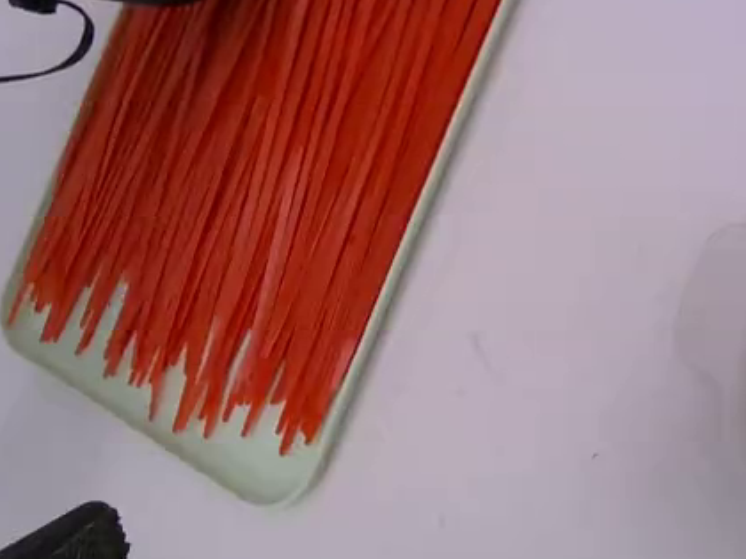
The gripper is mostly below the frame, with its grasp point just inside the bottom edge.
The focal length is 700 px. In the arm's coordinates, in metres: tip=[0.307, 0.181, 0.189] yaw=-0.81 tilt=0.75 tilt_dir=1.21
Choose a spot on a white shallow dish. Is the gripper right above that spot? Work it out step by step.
White shallow dish: at (249, 467)
Spot straight below the gripper: (653, 462)
Gap right in the image ≈ -0.208 m
Gap up in the image ≈ -0.005 m
Image right, in the arm's axes = (cos(yaw), sin(yaw)) = (cos(-0.81), sin(-0.81)) = (0.689, -0.724)
Image up, in the arm's axes = (-sin(yaw), cos(yaw)) = (0.724, 0.689)
Move = gap right × image right + gap up × image up = -0.208 × (0.689, -0.724) + (-0.005) × (0.724, 0.689) = (-0.147, 0.147) m
Target = tip + move = (0.307, 0.181) + (-0.147, 0.147) = (0.160, 0.328) m
Distance to move = √((-0.147)² + 0.147²) = 0.208 m
Lined up (within 0.02 m)? 0.208 ≥ 0.02, so no
